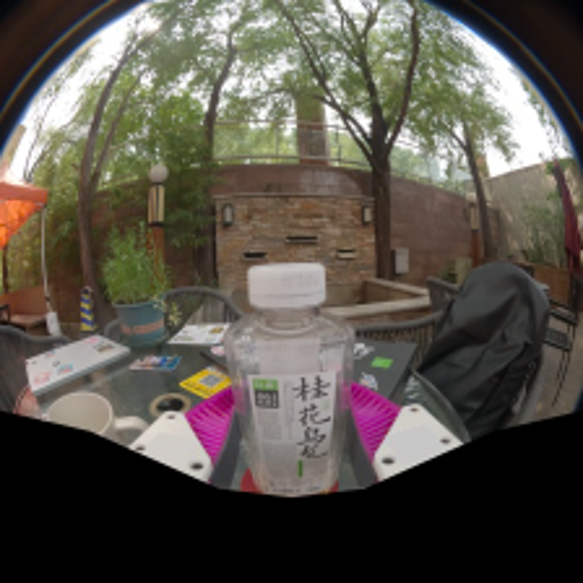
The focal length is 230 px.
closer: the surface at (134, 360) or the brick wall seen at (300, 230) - the surface at (134, 360)
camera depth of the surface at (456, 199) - 3.74 m
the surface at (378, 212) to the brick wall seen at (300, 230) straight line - 1.34 m
